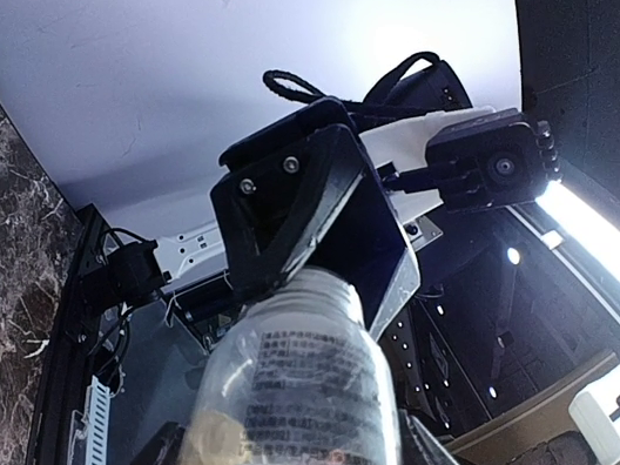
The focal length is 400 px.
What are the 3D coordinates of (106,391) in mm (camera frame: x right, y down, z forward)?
(-286, 229, 492)

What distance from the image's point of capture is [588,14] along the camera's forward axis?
7.182 feet

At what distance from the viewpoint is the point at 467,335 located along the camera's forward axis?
16.586 feet

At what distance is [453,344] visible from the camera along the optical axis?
531.6 cm

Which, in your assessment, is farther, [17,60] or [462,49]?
[462,49]

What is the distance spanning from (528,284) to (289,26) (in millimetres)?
4087

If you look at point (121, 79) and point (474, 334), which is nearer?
point (121, 79)

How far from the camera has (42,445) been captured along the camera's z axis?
0.325 meters

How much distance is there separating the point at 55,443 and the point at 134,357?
276mm

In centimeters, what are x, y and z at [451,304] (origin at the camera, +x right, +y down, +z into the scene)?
(193.0, 97.8, 521.5)

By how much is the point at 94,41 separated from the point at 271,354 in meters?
0.645

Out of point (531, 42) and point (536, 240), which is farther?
point (531, 42)

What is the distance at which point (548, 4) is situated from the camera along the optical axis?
7.310ft

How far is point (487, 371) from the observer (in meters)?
4.775

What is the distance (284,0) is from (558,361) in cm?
430.1

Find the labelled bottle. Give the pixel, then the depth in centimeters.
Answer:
(309, 389), 7.4 centimeters

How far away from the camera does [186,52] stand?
1.928 ft

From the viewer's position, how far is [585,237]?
546mm
